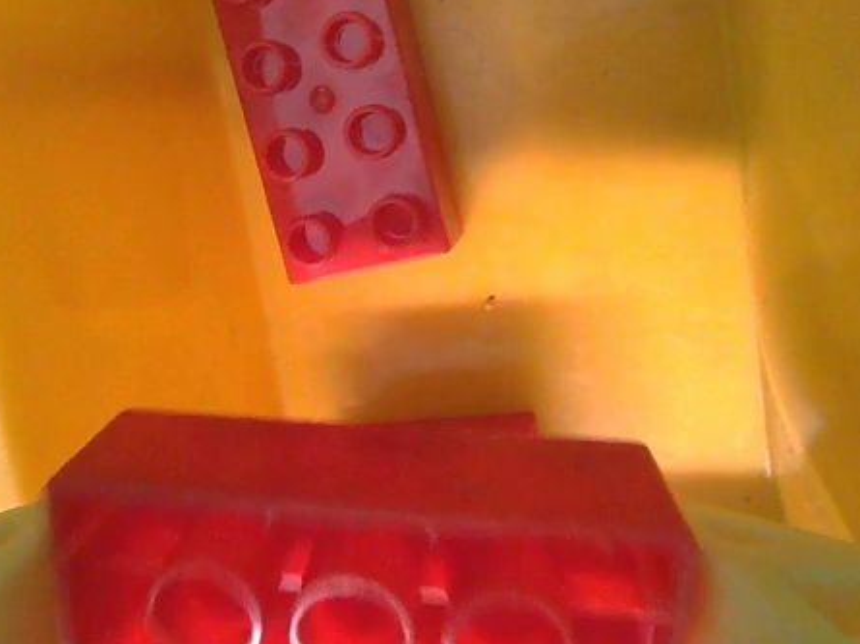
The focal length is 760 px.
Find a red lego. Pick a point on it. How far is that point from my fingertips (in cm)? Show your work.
Where the fingertips would meet: at (362, 534), depth ≈ 9.3 cm
Red lego: at (368, 556), depth ≈ 7.2 cm
Ahead = object depth − fingertip depth = 7.2 − 9.3 = -2.1 cm
Right of the fingertips ≈ 0.0 cm
Down from the fingertips ≈ -0.6 cm
Straight-line distance = √(ahead² + right² + down²) = √((-2.1)² + 0.0² + (-0.6)²) = 2.2 cm
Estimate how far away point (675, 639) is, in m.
0.071
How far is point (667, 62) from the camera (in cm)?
13.2
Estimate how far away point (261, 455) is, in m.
0.082
